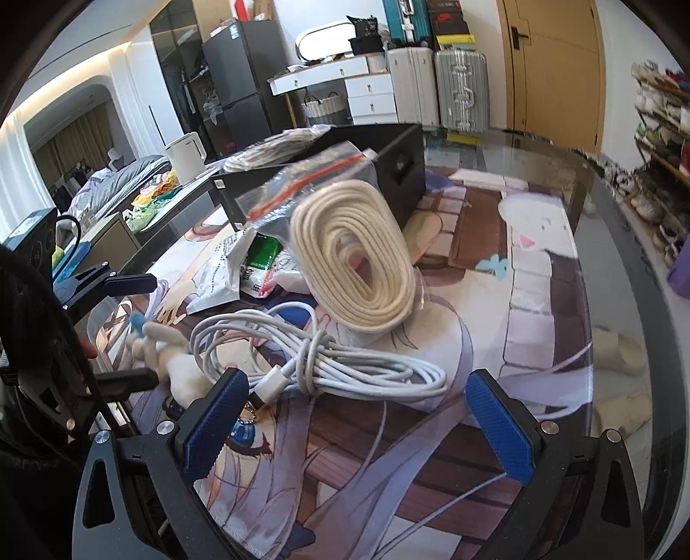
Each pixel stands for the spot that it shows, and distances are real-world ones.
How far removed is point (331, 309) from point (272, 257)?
0.09m

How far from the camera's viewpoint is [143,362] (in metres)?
0.13

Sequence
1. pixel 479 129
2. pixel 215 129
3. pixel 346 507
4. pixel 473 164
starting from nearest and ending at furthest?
pixel 346 507 < pixel 473 164 < pixel 479 129 < pixel 215 129

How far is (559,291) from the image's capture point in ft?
0.47

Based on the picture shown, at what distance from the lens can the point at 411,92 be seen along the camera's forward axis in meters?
1.35

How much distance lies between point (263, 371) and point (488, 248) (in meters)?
0.18

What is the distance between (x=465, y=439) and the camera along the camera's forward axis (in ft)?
0.34

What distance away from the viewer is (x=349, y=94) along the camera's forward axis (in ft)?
4.93

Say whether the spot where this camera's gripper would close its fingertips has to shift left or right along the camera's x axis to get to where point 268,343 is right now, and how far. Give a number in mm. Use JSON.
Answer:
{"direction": "left", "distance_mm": 57}

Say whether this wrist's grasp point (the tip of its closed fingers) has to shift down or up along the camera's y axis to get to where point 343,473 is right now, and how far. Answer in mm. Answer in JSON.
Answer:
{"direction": "down", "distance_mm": 43}

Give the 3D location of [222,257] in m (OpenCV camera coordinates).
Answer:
(-0.111, -0.034, 0.194)

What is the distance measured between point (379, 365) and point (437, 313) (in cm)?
5.6

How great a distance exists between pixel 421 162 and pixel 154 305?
0.30m

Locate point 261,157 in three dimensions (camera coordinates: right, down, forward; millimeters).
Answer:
(-84, -123, 197)

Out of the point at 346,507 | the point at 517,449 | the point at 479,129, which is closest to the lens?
the point at 517,449

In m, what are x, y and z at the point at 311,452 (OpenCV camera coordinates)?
(-0.022, 0.073, 0.111)

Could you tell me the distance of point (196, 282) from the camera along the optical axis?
22.0cm

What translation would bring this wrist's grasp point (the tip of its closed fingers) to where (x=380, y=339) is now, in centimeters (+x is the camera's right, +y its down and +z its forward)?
(1.2, -1.4, 1.8)

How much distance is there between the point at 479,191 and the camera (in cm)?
24.3

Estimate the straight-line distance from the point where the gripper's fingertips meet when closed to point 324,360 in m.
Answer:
0.03

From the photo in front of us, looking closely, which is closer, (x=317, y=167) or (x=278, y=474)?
(x=278, y=474)

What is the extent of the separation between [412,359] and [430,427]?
0.113 ft

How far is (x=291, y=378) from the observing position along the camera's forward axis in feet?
0.37

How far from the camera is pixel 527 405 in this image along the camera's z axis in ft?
0.34

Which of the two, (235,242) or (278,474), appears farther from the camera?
(235,242)

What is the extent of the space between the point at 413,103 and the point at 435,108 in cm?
15.1

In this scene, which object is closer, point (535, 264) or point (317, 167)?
point (317, 167)
